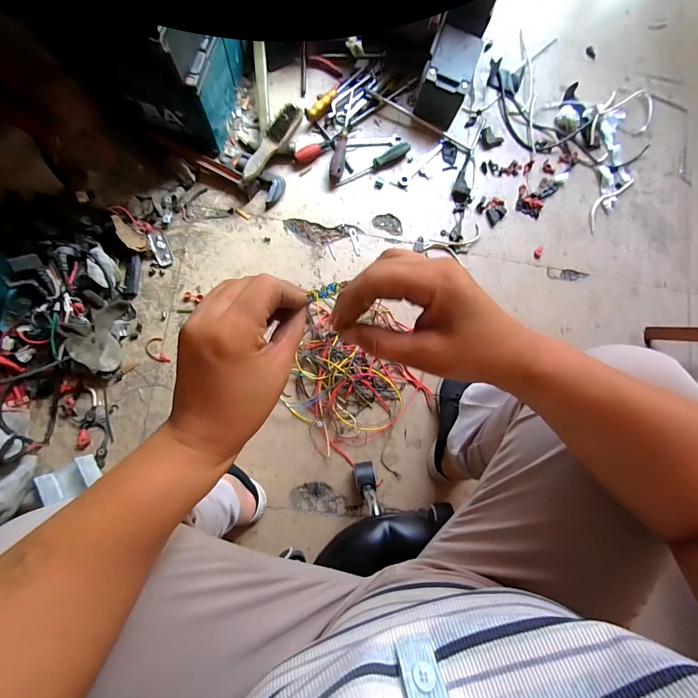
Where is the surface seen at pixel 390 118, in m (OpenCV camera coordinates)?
(0.098, -0.551, 0.796)

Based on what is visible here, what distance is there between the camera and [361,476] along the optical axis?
0.639 meters

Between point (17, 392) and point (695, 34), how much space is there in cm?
185.1

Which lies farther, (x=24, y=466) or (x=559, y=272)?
(x=559, y=272)

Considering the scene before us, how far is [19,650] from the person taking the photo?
15.7cm

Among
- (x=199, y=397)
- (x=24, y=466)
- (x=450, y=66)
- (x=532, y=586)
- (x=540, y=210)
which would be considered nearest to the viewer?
(x=199, y=397)

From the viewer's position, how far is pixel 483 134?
0.802 meters

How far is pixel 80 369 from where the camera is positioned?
1.979 feet

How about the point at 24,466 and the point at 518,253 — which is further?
the point at 518,253

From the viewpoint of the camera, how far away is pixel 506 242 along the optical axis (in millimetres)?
787

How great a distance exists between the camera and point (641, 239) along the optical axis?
0.819m

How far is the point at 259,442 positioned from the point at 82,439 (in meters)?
0.324

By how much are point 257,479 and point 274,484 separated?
3.4 centimetres

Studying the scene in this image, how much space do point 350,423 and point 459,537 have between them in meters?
0.300

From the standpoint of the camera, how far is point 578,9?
0.915m

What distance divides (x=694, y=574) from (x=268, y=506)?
59.6cm

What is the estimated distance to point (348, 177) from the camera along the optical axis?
76.7 cm

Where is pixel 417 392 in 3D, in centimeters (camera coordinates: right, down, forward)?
(14.6, 9.2, 70.6)

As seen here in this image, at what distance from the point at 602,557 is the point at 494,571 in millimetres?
102

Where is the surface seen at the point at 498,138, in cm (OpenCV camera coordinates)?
(36.4, -51.2, 81.0)

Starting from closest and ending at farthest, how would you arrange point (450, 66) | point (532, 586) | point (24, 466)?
point (532, 586) → point (24, 466) → point (450, 66)

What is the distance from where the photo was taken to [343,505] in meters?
0.668

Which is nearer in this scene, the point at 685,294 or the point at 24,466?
the point at 24,466
